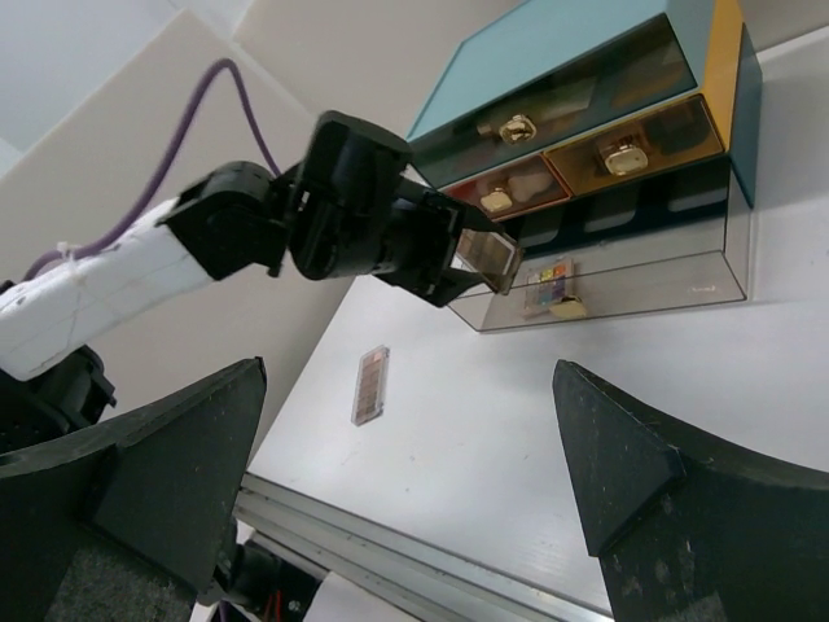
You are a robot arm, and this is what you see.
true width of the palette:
4.5 cm
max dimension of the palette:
6.5 cm
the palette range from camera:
48.2 cm
